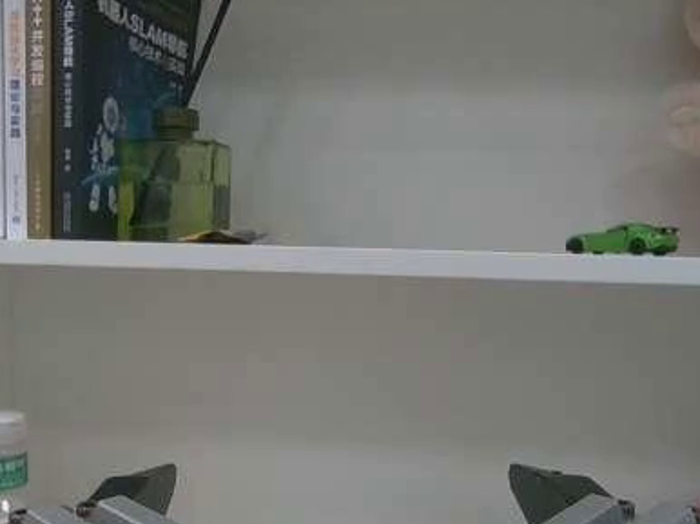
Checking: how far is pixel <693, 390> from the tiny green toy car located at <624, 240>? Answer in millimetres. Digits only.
260
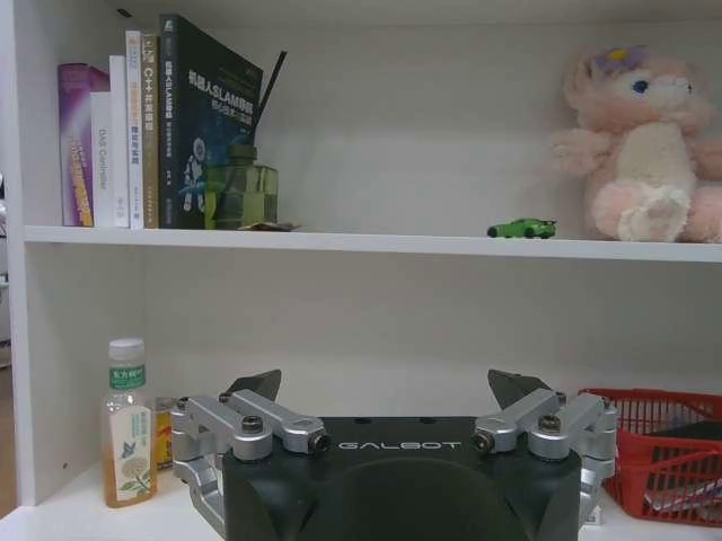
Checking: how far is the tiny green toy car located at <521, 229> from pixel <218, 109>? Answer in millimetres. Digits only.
438
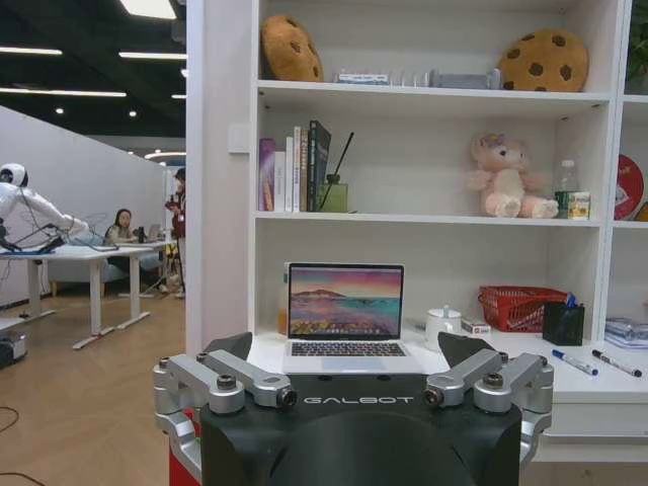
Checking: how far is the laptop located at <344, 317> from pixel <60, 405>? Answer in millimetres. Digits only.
2062
